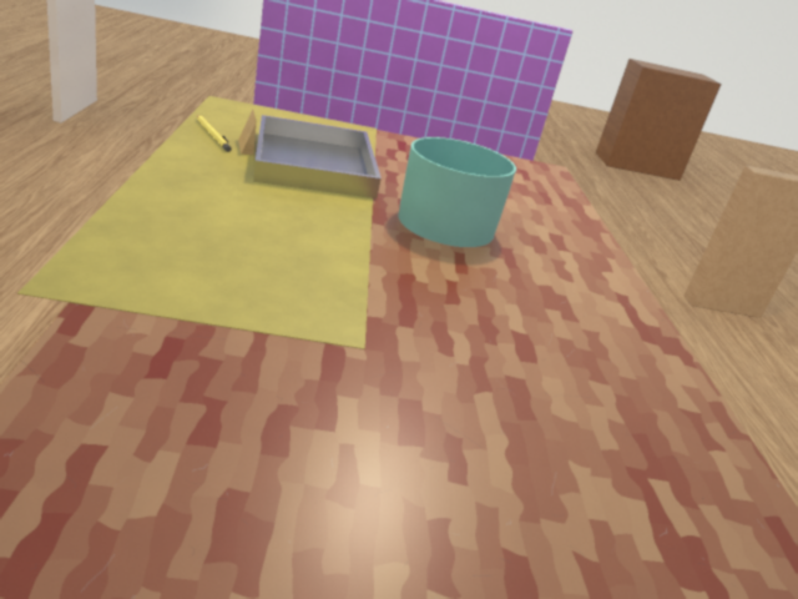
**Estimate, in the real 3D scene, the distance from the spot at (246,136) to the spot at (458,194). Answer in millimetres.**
346 millimetres

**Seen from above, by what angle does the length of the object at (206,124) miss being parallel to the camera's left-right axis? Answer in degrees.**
58°

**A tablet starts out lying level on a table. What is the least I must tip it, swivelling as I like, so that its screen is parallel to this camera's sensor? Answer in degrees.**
61°

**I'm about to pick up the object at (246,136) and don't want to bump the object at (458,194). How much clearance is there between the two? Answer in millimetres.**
231 millimetres

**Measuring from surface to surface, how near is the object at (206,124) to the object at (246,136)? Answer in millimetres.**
13 millimetres

